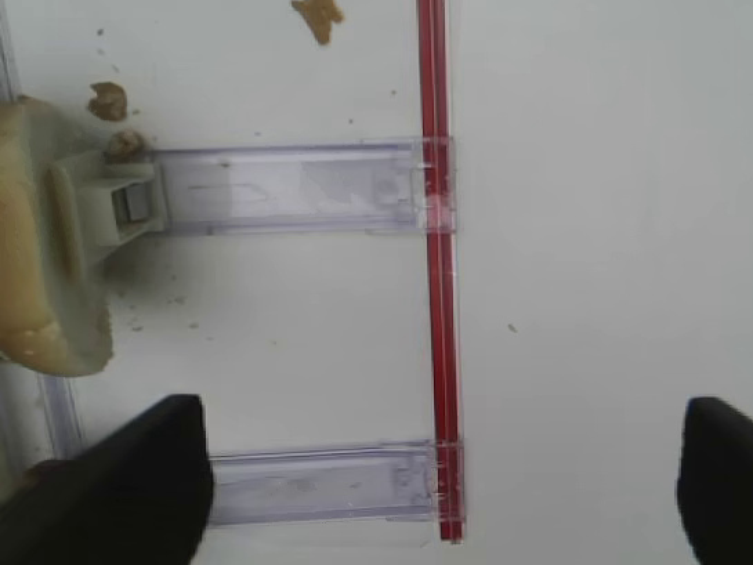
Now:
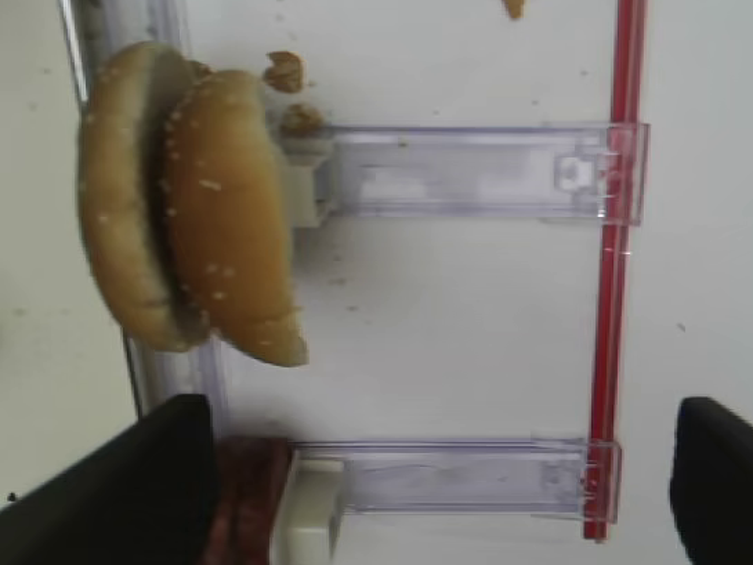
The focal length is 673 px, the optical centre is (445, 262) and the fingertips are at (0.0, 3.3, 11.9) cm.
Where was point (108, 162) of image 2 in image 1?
out of view
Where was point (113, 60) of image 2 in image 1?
out of view
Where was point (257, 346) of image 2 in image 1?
[24, 356]
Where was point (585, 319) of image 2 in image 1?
[418, 324]
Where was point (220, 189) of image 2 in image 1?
out of view
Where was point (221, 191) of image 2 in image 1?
out of view
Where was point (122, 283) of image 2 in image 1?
out of view
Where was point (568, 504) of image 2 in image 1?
[421, 506]
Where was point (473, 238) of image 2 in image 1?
[302, 251]
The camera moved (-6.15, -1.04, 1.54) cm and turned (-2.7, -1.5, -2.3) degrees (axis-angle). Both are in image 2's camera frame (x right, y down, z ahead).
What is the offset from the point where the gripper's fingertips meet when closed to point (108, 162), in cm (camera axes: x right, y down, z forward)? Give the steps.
In image 1: out of view, so can't triangulate
Estimated depth ≈ 16.2 cm
Right of the camera = (x − centre x) × depth ÷ focal length = (108 − 445) × 16.2 ÷ 673 = -8.1 cm
Down from the camera = (y − centre y) × depth ÷ focal length = (162 − 262) × 16.2 ÷ 673 = -2.4 cm
From the fingertips = (right, down, depth) − fingertips = (-8.1, -2.4, 16.2) − (0.0, 3.3, 11.9) = (-8.1, -5.7, 4.3) cm
If I closed now, would that point be between the fingertips? no
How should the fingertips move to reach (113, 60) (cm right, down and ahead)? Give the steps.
In image 1: out of view, so can't triangulate
Estimated depth ≈ 17.7 cm
Right of the camera = (x − centre x) × depth ÷ focal length = (113 − 445) × 17.7 ÷ 673 = -8.7 cm
Down from the camera = (y − centre y) × depth ÷ focal length = (60 − 262) × 17.7 ÷ 673 = -5.3 cm
From the fingertips = (right, down, depth) − fingertips = (-8.7, -5.3, 17.7) − (0.0, 3.3, 11.9) = (-8.7, -8.6, 5.8) cm
If I closed now, would that point be between the fingertips? no
